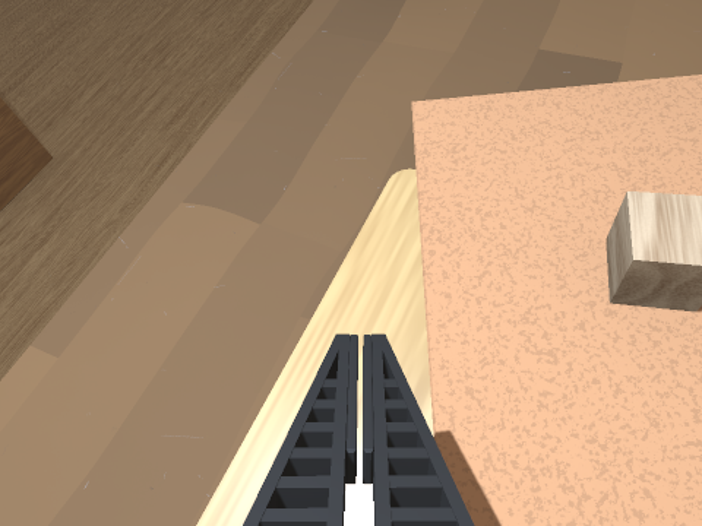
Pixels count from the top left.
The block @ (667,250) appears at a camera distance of 6.3 inches.
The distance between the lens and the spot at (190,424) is 8.3 inches.
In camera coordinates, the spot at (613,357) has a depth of 6.8 inches.
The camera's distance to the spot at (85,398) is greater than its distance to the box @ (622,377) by 2.2 inches.
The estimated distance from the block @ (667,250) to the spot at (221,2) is 85.7 inches.
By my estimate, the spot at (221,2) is 79.1 inches from the camera.
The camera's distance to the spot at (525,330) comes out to 7.2 inches.
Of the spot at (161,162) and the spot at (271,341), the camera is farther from the spot at (161,162).
